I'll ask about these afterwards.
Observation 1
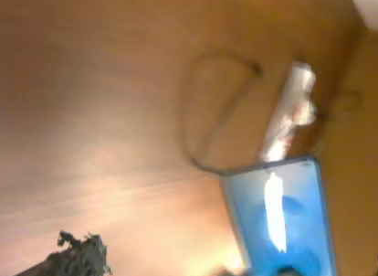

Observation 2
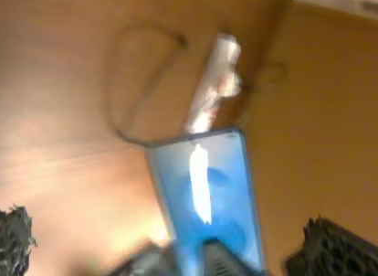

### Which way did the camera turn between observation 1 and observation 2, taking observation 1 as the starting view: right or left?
right

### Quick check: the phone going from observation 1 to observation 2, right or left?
left

